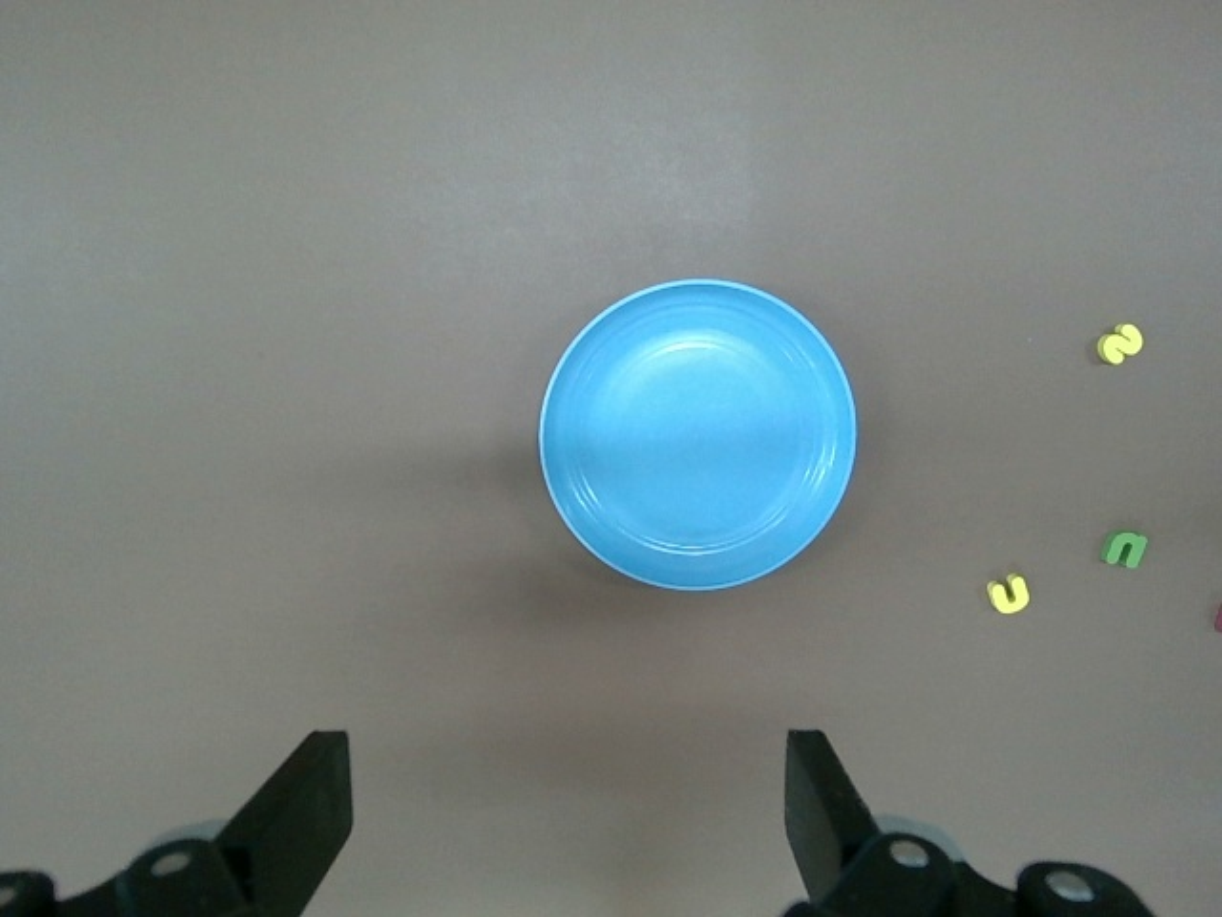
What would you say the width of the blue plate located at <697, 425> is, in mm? 195 millimetres
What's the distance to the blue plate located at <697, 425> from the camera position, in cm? 47.7 centimetres
